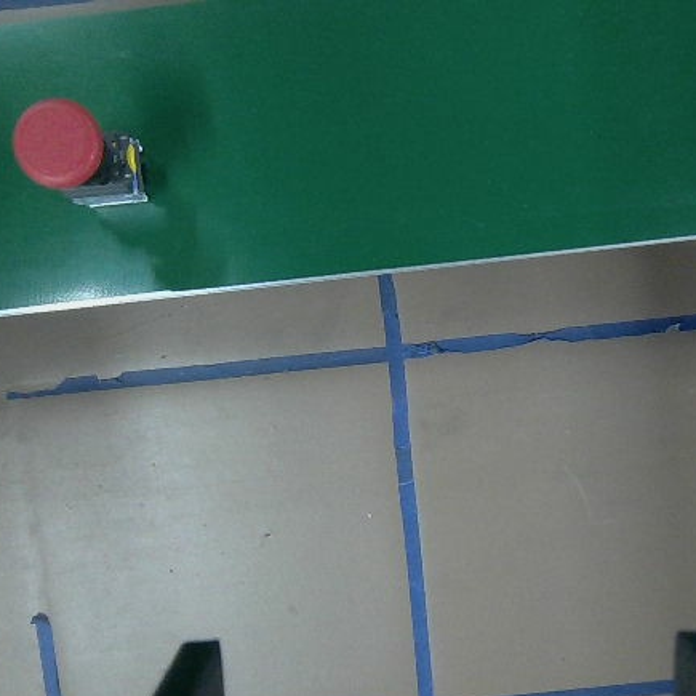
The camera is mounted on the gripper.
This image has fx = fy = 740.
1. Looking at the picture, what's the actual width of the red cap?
A grasp on the red cap requires a jaw opening of about 1.5 inches.
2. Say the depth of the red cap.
The z-distance from the camera to the red cap is 13.0 inches.
